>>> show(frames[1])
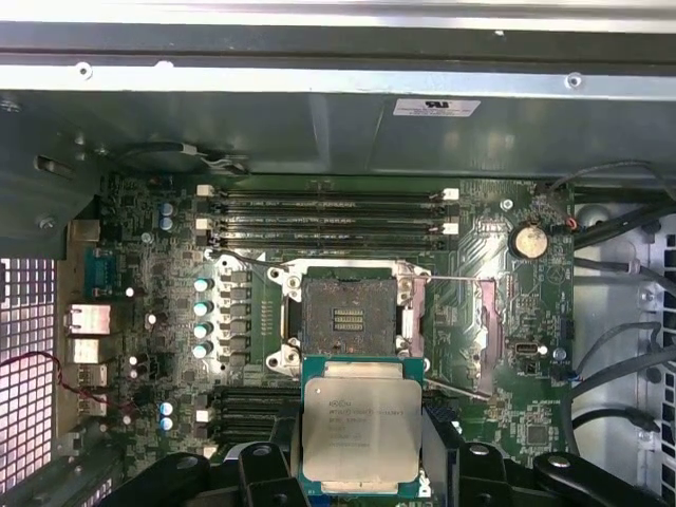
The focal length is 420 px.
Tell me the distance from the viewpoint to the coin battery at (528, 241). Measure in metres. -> 0.262 m.
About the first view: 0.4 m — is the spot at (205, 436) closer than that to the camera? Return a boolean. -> True
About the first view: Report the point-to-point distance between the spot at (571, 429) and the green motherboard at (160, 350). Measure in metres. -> 0.264 m.
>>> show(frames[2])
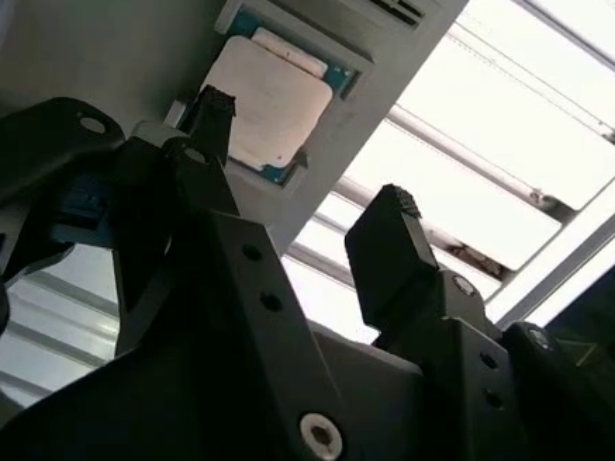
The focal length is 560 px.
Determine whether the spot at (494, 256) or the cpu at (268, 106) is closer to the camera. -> The cpu at (268, 106).
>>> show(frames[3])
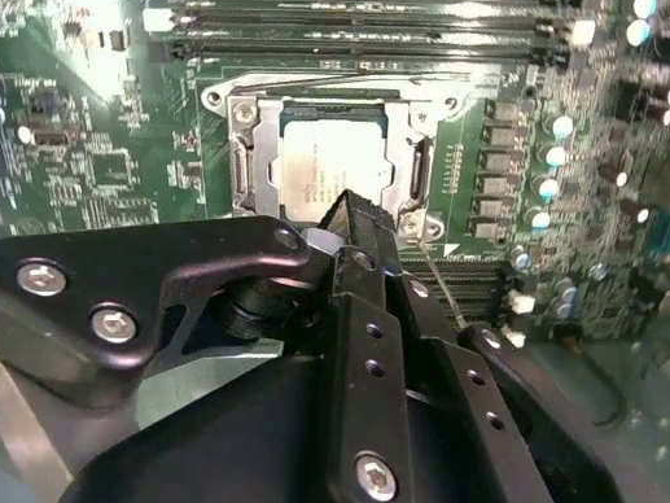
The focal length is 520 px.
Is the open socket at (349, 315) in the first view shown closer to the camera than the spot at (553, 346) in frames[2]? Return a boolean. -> False
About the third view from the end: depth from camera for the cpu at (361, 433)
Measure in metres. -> 0.152 m.
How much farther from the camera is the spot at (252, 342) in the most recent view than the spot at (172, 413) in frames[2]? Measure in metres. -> 0.044 m.
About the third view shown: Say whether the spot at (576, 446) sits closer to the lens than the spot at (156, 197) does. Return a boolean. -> True
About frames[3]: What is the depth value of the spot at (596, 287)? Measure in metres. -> 0.255 m.
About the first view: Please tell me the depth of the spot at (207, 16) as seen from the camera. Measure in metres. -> 0.117 m.
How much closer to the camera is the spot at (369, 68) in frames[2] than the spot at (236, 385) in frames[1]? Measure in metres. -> 0.070 m.
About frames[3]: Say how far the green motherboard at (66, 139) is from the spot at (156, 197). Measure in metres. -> 0.042 m.
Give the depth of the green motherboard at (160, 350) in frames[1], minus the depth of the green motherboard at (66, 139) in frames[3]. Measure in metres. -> 0.072 m.
